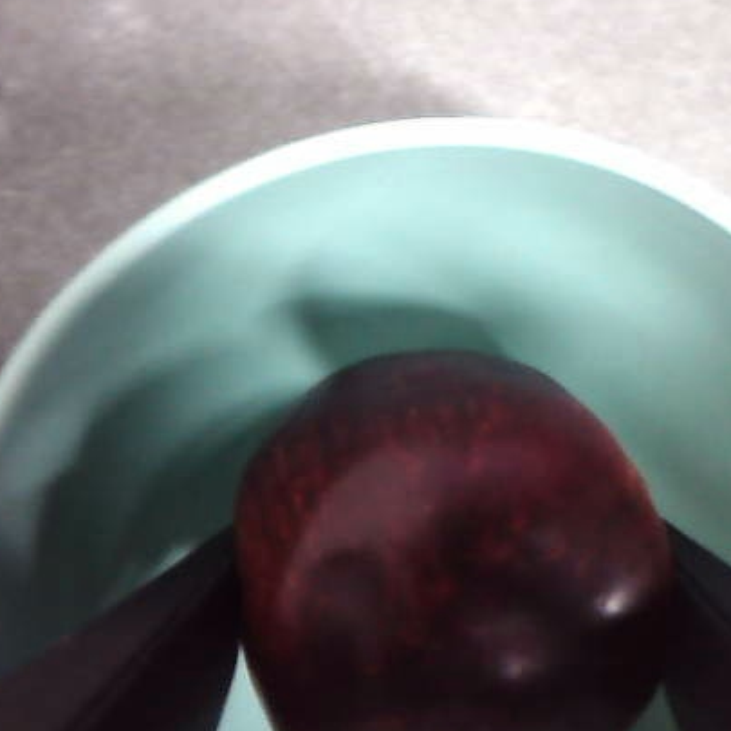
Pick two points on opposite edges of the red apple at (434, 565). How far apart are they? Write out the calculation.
Actual size: about 5.4 cm
Endpoints: (239, 565), (670, 565)
Apparent size = 670 - 239 = 431 px
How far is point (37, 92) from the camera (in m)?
0.145
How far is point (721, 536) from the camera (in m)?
0.136
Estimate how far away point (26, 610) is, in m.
0.103
